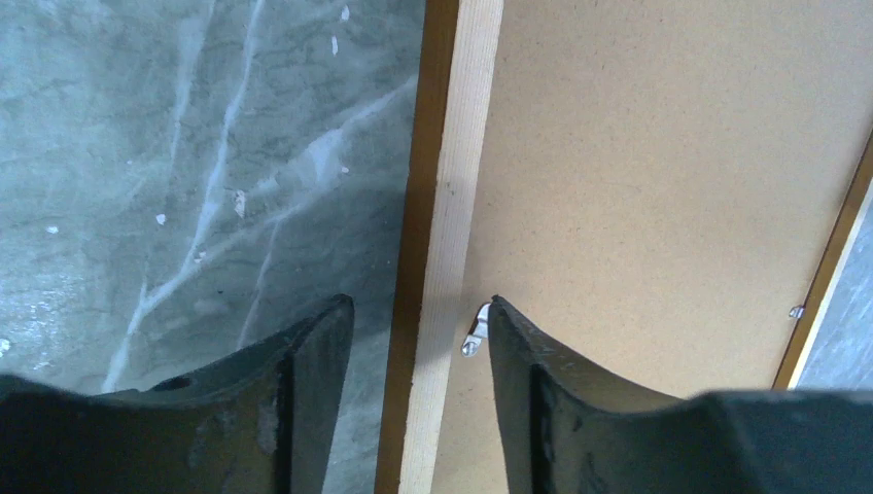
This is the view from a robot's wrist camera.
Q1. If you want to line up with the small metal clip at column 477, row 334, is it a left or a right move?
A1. Right.

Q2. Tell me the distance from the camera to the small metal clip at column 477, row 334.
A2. Approximately 0.175 m.

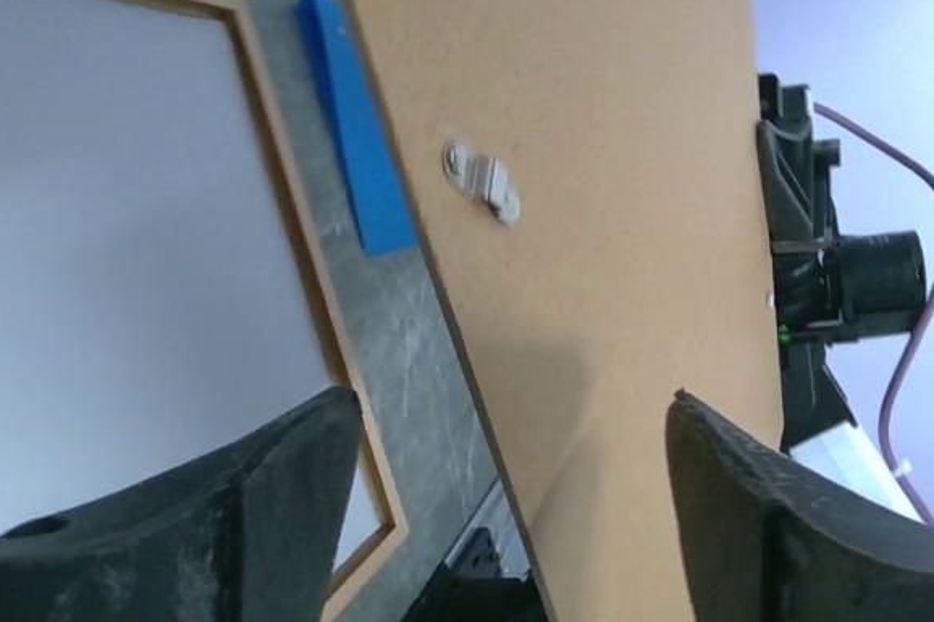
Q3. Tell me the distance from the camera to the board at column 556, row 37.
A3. Approximately 0.152 m.

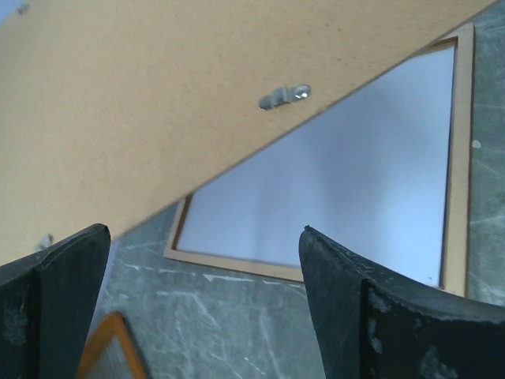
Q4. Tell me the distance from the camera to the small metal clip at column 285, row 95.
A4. Approximately 0.157 m.

